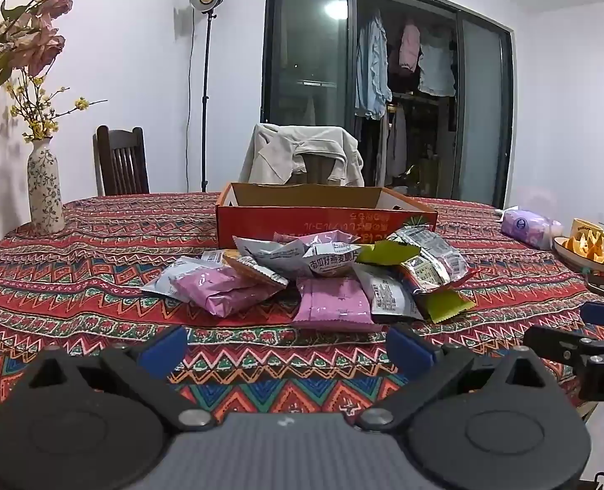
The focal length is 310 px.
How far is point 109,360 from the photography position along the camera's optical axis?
74mm

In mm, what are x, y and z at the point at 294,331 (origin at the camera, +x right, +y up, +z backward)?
(-7, -76, -266)

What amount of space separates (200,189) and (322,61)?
130.9 centimetres

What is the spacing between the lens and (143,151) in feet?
3.896

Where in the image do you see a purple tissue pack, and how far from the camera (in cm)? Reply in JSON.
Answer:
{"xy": [529, 227], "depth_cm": 55.2}

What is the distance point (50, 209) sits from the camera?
45.1 cm

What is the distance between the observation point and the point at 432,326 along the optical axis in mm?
277

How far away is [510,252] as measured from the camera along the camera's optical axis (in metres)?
0.513

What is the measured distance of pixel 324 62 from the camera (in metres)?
2.046

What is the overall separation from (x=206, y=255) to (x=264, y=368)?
0.226 m

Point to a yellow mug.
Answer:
(586,226)

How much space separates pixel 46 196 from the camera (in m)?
0.440

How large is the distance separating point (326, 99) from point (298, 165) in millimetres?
1076

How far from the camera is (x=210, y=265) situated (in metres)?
0.364

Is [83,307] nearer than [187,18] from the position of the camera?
Yes

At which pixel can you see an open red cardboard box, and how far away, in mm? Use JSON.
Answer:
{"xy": [323, 218], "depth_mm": 418}

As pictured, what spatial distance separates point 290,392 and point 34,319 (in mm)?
265

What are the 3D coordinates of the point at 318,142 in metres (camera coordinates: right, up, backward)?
(0.077, 0.467, -1.378)

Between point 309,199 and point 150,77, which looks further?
point 150,77

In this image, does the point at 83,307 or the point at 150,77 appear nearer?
the point at 83,307
